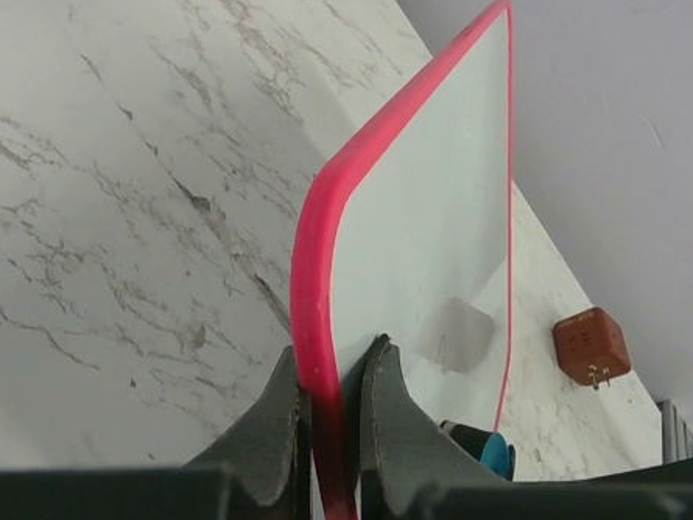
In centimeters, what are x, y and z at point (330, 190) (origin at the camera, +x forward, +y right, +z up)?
(11.8, -0.3, 1.3)

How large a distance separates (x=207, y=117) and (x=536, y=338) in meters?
0.40

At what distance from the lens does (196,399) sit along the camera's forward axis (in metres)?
0.29

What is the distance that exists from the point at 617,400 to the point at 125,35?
2.149ft

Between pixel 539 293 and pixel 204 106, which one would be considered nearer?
pixel 204 106

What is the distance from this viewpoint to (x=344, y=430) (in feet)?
0.29

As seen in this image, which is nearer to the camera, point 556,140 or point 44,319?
point 44,319

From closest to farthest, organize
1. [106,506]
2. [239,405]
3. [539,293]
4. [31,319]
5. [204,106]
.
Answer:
[106,506] < [31,319] < [239,405] < [204,106] < [539,293]

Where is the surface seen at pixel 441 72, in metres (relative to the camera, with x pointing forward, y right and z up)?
(0.200, 0.031, 0.061)

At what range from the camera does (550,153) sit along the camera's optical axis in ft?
2.66

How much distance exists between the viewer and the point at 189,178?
35.0 centimetres

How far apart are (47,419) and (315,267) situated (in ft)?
0.58

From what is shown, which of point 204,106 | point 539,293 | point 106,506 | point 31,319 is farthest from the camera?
point 539,293

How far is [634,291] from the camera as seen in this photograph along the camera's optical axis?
0.85 meters

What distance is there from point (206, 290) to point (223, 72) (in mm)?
174

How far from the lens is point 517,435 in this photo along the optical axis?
0.51 m

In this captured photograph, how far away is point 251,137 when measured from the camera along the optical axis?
411 mm

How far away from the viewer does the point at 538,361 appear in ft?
1.96

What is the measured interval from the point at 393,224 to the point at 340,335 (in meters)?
0.04

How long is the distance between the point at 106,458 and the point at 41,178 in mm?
130

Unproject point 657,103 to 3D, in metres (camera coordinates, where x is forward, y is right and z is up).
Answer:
(0.736, 0.375, 0.188)

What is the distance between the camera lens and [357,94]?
560 mm

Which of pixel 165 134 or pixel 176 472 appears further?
pixel 165 134
